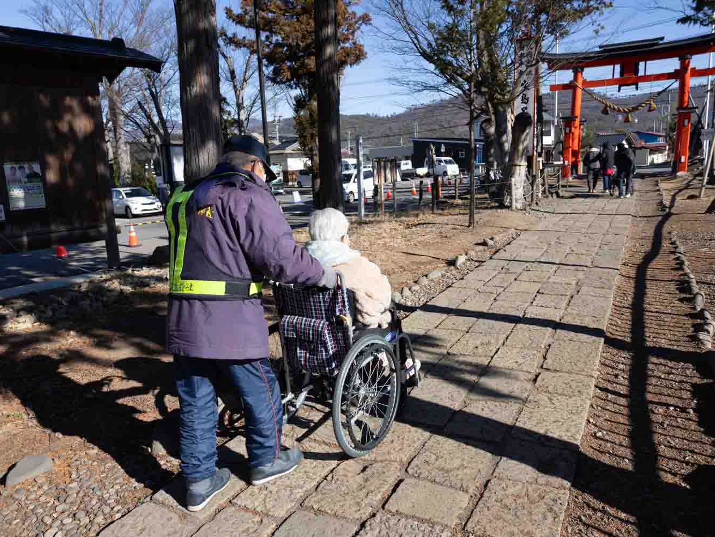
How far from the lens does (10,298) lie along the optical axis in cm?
613

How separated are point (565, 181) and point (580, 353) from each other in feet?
70.1

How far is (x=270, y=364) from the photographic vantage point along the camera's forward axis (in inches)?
104

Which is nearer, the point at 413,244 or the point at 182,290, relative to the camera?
the point at 182,290

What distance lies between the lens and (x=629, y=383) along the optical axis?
387 cm

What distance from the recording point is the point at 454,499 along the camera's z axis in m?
2.54

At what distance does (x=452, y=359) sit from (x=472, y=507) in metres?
1.88

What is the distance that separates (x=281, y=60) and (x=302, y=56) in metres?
0.95

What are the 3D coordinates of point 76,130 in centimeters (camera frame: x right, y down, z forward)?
(-373, -183, 716)

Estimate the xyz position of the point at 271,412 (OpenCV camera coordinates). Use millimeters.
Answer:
(-413, 688, 2589)

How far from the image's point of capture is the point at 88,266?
1053cm

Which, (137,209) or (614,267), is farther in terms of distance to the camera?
(137,209)

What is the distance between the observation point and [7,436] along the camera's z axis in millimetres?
3204

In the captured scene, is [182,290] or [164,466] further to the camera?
[164,466]

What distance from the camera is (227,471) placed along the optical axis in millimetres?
2651

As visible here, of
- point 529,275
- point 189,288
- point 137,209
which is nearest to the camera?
point 189,288

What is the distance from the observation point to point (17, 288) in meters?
6.75

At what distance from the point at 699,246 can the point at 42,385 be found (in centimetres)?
918

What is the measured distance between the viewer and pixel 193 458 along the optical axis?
96.9 inches

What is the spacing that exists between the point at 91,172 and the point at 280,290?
5.60 m

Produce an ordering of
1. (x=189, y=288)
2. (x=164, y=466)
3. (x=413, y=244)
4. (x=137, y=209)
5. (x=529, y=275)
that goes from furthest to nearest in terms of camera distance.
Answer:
(x=137, y=209) → (x=413, y=244) → (x=529, y=275) → (x=164, y=466) → (x=189, y=288)

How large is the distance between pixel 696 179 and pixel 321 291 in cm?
2400

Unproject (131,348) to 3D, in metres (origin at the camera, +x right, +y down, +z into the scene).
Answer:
(-1.89, 0.67, 4.52)
